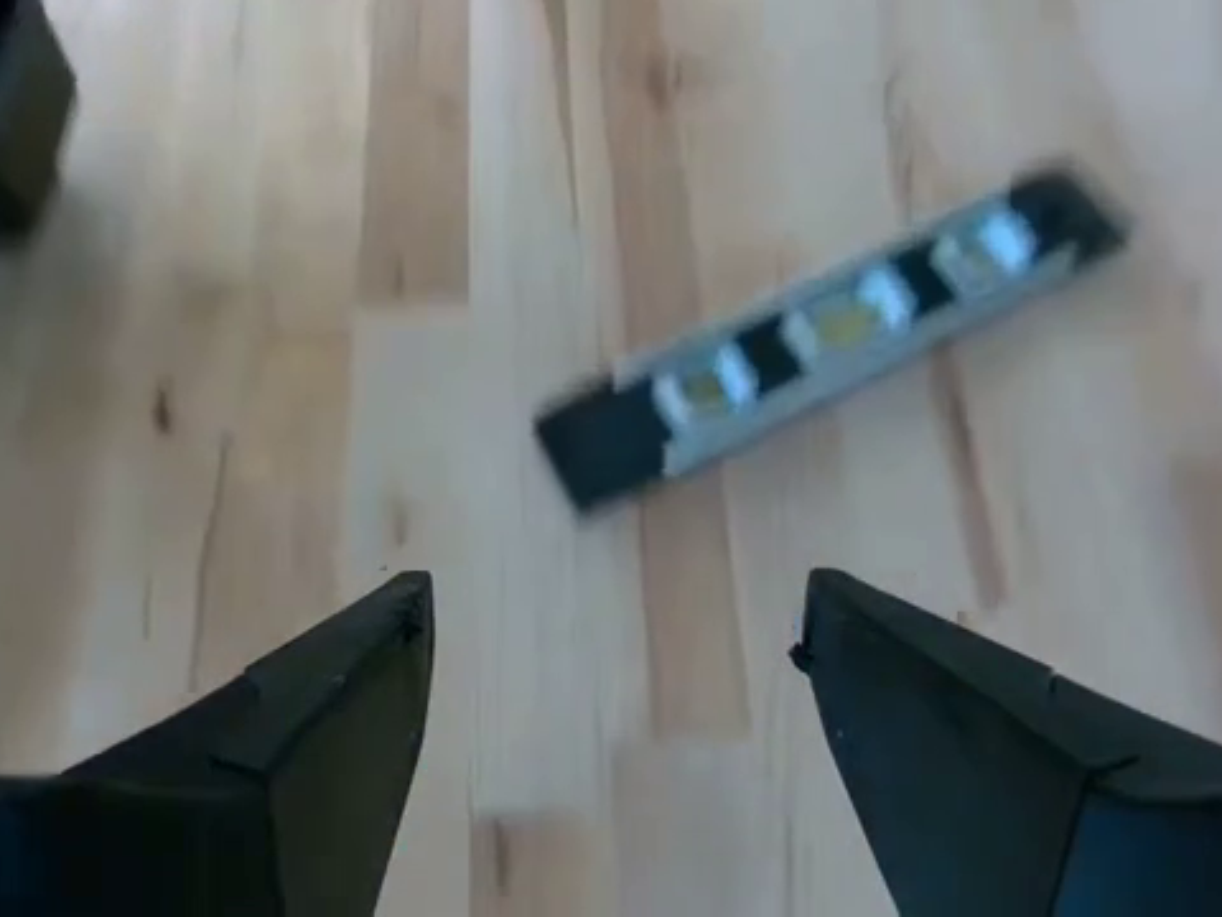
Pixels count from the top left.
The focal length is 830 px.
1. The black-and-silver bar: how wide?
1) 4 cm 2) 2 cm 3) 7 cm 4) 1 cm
1) 4 cm
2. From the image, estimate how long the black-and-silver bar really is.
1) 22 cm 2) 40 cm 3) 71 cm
1) 22 cm
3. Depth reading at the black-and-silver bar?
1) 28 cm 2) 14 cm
1) 28 cm
